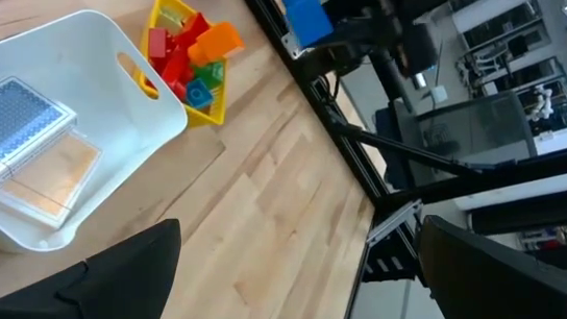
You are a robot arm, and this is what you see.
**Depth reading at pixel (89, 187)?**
Pixel (89, 187) lies at roughly 31.7 centimetres from the camera.

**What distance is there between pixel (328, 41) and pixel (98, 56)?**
Measured point to point, pixel (328, 41) and pixel (98, 56) are 23.2 centimetres apart.

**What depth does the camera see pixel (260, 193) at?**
The range from the camera to pixel (260, 193) is 52.1 centimetres.

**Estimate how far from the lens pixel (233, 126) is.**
Measured from the camera, pixel (233, 126) is 52.3 centimetres away.

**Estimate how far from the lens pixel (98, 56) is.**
Pixel (98, 56) appears at a camera distance of 33.8 centimetres.

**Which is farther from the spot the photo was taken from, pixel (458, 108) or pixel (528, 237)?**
When pixel (458, 108) and pixel (528, 237) are compared by camera distance, the farther is pixel (528, 237).

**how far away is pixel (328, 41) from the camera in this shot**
The camera sees pixel (328, 41) at a depth of 32.1 centimetres.

